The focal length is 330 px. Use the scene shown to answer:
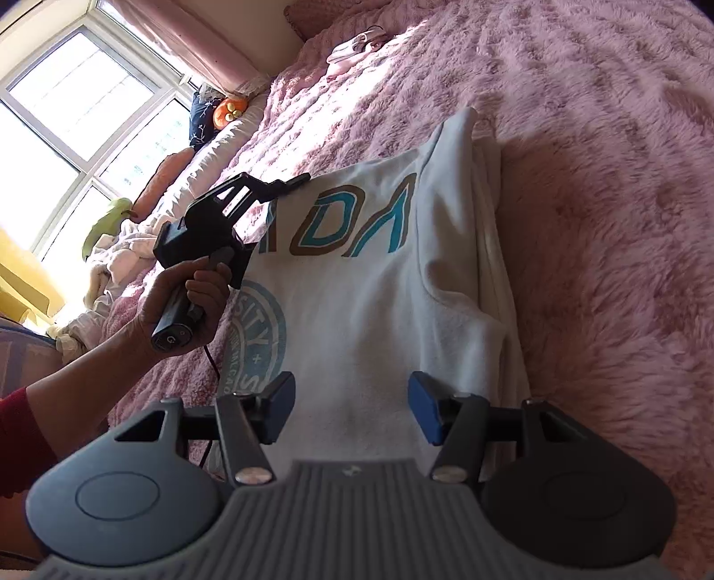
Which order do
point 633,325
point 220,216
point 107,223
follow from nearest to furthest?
point 633,325 < point 220,216 < point 107,223

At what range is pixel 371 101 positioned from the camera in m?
0.557

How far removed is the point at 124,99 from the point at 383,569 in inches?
98.66

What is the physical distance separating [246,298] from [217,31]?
5.912 feet

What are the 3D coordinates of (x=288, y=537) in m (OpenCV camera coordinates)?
(-0.010, 0.036, 0.040)

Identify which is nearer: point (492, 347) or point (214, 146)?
point (492, 347)

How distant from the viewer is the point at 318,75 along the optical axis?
4.060 ft

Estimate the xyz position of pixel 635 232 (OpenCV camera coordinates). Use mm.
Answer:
(151, -35, 128)

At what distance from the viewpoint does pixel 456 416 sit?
8.7 cm

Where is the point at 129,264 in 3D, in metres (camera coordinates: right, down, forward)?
(-0.805, -0.124, 0.999)

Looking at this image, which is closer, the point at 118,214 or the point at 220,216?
the point at 220,216

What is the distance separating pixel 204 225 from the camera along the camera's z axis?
322 millimetres

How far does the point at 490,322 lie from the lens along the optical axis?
0.127m

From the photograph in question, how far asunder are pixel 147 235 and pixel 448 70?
1.108m

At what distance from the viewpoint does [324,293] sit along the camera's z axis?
0.242m

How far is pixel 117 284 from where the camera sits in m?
0.988

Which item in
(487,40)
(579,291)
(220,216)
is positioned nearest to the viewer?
(579,291)

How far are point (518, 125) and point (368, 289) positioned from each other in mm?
202

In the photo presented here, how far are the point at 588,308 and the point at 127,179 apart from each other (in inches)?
85.94

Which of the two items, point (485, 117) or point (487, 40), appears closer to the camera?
point (485, 117)

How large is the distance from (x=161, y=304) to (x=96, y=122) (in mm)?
2107

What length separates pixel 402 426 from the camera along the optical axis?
0.149 meters

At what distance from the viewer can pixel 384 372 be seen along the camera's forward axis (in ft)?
0.551
